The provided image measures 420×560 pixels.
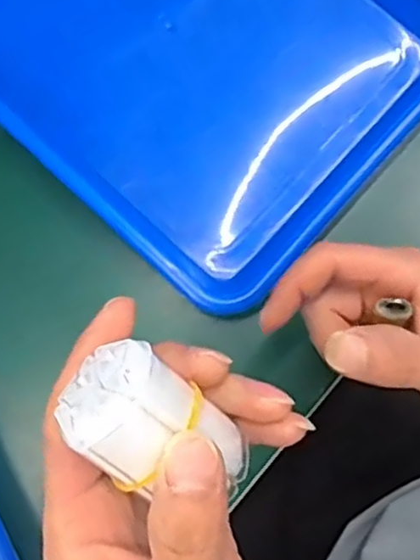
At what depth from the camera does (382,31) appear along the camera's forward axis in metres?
0.416

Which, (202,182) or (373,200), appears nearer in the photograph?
(202,182)

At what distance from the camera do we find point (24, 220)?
0.428m

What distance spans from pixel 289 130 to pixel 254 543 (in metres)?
0.328

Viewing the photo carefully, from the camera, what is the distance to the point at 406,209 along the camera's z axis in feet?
2.512

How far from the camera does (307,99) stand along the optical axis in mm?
432

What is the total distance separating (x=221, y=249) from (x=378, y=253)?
131mm

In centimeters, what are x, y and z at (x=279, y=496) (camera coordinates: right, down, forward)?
(5.7, 17.4, 54.1)

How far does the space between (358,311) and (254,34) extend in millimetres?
217

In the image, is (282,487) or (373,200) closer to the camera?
(282,487)

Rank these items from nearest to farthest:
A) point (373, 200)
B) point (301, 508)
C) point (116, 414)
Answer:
point (116, 414) < point (301, 508) < point (373, 200)

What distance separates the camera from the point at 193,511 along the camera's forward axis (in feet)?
0.657

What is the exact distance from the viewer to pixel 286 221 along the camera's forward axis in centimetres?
40.7

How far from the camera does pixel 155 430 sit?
0.683 ft

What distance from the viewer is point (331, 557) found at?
1.679ft

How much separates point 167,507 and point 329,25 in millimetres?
340

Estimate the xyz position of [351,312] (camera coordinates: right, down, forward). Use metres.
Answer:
(0.071, 0.016, 0.322)

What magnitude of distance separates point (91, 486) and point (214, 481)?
1.83 inches

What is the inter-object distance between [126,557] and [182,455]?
0.042 m

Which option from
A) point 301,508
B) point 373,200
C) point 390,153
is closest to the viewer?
point 390,153

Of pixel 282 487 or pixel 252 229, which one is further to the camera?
pixel 282 487

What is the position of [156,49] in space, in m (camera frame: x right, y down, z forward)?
(-0.036, -0.157, 0.428)

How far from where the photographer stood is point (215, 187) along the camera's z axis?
427 mm
